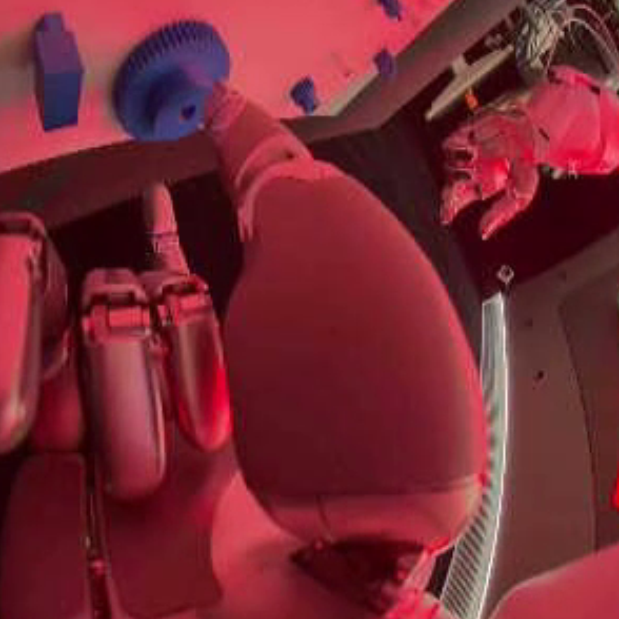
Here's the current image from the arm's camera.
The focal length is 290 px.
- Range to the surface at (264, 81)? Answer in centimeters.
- roughly 17.2 cm
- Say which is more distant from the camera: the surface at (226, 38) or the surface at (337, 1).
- the surface at (337, 1)
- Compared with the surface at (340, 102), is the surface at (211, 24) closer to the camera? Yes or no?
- yes
